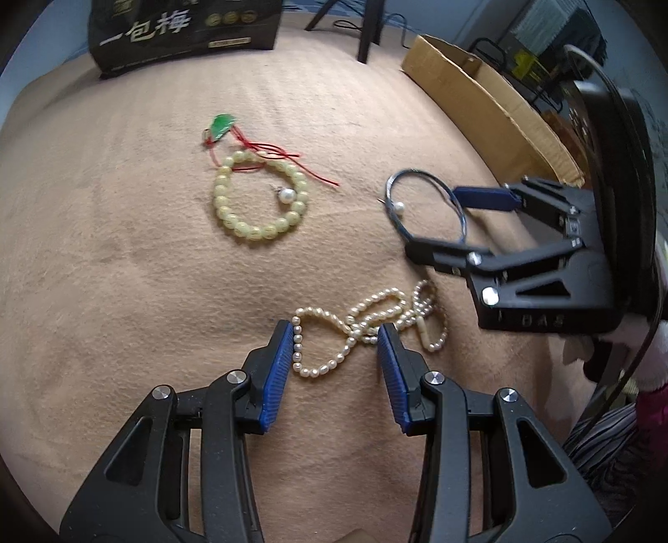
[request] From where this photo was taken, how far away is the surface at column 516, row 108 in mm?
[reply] 268 mm
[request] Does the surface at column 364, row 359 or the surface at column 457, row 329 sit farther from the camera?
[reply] The surface at column 457, row 329
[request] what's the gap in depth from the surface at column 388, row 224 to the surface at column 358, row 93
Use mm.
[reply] 54 mm
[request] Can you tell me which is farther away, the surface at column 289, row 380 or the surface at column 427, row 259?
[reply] The surface at column 427, row 259
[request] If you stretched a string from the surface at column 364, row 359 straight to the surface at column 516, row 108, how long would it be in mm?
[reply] 418 mm
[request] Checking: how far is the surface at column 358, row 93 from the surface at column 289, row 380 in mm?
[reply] 244 mm
